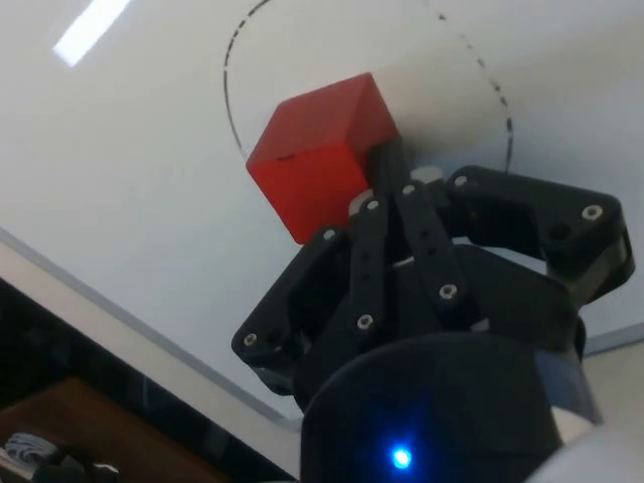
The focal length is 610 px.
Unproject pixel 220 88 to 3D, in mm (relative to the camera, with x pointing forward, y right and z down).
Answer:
(295, -50, -79)

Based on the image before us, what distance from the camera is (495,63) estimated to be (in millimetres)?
250

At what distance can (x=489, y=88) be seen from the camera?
0.26 m

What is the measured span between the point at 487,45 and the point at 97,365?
0.57 m

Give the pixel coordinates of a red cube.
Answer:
[322, 154]

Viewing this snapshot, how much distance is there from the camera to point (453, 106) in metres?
0.27

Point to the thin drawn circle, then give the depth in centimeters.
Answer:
(233,131), 31.4 centimeters

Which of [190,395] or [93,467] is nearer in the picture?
[190,395]

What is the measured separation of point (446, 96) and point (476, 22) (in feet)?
0.12

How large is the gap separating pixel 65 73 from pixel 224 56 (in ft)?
0.31

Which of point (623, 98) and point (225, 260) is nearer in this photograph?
point (623, 98)

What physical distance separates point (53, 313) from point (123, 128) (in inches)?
10.05

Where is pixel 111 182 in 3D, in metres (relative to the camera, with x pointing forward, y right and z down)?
(0.370, -0.128, -0.042)

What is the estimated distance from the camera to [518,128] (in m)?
0.27

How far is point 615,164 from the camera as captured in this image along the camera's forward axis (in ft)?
0.89

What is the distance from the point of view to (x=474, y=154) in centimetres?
28.5

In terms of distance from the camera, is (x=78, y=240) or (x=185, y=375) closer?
(x=78, y=240)

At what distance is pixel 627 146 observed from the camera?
26.3 centimetres

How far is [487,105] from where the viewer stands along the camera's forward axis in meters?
0.27
